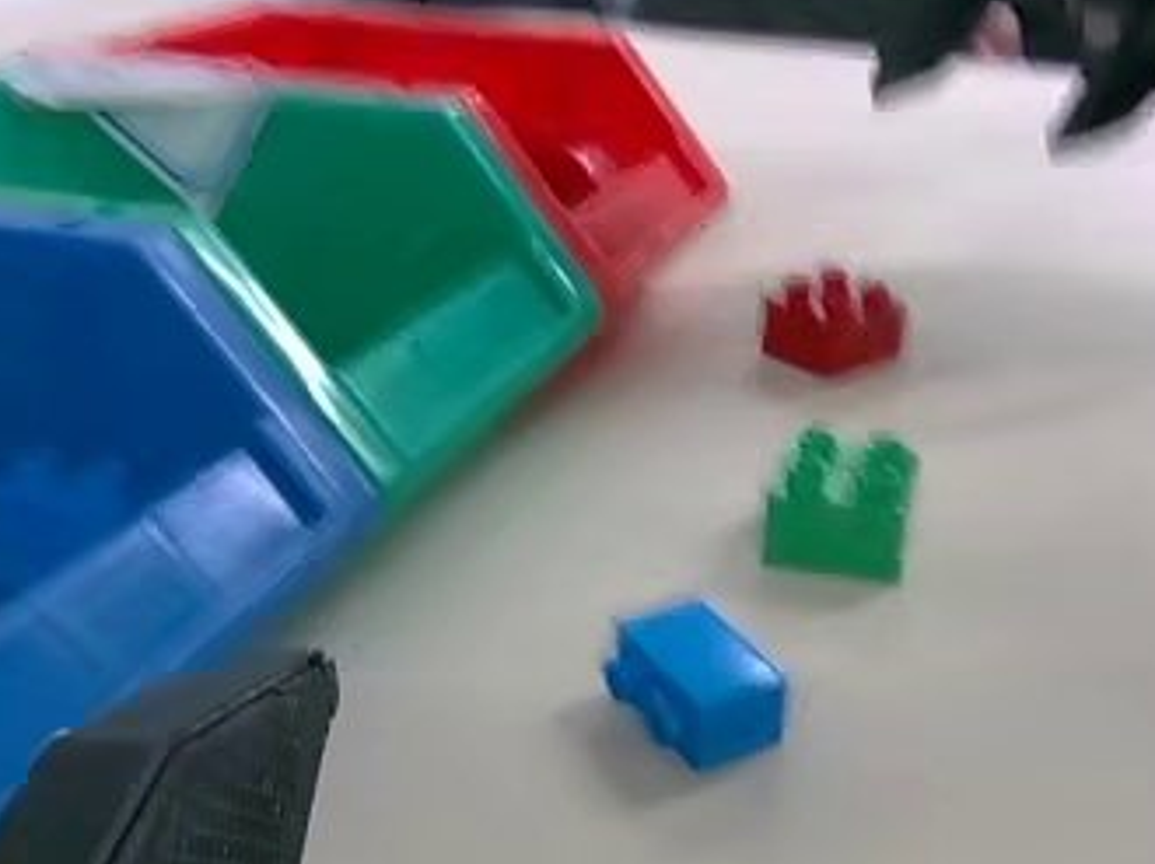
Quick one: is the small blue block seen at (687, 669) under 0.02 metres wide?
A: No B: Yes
A
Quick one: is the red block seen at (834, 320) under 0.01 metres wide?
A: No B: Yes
A
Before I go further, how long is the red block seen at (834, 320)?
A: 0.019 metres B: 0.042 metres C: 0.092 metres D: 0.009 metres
B
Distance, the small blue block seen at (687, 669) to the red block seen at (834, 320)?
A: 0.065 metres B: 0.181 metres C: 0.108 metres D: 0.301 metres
B
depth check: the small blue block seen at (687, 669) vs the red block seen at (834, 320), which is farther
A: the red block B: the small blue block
A
